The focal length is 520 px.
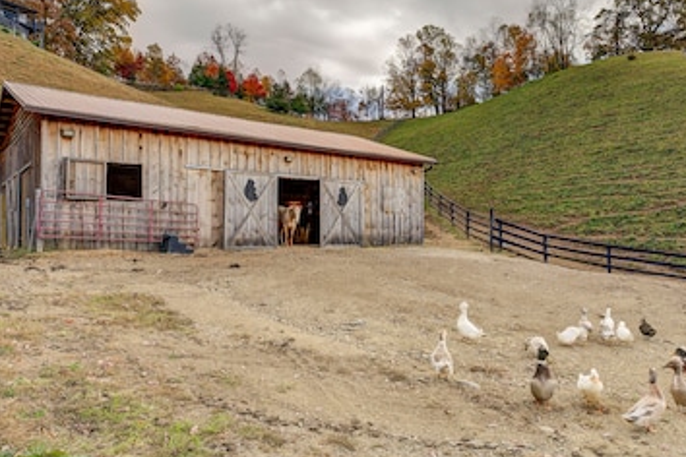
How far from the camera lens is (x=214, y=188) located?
17.0 meters

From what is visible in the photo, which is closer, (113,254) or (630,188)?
(113,254)

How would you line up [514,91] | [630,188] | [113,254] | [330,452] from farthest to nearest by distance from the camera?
[514,91] > [630,188] > [113,254] > [330,452]

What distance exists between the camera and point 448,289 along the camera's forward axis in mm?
10809

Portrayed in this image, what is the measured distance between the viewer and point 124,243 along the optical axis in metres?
15.5

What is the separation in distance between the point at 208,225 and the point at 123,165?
9.34 feet

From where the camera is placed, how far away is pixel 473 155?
39729 mm

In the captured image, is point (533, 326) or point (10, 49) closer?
point (533, 326)

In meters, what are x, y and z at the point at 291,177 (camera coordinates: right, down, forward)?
(-1.62, -1.77, 18.35)

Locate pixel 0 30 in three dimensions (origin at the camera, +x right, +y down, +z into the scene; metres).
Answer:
(-30.51, -18.08, 52.56)

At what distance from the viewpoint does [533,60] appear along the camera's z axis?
6317cm

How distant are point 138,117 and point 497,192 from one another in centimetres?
2120

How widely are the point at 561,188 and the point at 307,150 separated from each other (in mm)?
16101

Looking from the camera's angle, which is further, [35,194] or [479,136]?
[479,136]

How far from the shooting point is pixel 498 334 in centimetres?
785

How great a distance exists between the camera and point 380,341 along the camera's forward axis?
7144mm

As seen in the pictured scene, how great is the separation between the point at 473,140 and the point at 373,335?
39.0 metres

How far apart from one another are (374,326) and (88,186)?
10681 mm

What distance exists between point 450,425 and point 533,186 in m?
27.3

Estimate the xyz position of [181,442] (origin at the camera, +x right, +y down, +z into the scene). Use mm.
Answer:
(-1100, 1509, 3810)

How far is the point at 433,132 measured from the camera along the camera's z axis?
172 feet

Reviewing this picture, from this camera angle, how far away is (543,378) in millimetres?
4893

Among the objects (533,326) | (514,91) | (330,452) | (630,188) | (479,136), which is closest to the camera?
(330,452)
